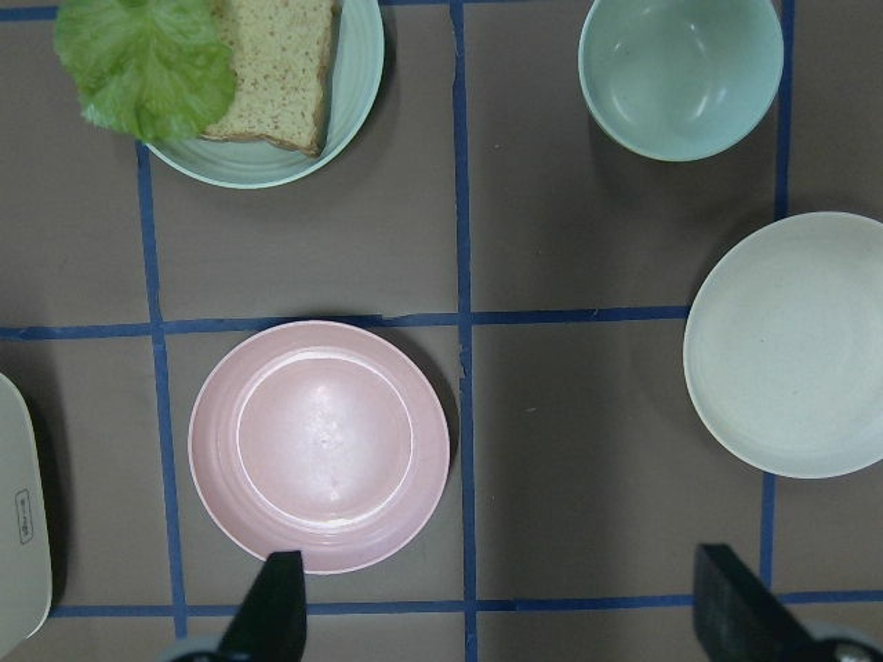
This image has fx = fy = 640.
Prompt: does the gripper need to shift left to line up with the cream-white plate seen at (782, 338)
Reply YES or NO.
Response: NO

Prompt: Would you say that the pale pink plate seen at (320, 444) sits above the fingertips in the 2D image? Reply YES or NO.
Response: YES

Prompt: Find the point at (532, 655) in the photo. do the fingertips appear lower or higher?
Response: higher

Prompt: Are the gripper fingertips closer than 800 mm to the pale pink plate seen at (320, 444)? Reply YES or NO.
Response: YES

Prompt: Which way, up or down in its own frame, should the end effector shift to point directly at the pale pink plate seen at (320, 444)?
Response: down

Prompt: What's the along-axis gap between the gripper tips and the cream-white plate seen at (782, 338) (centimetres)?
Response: 33.5 cm

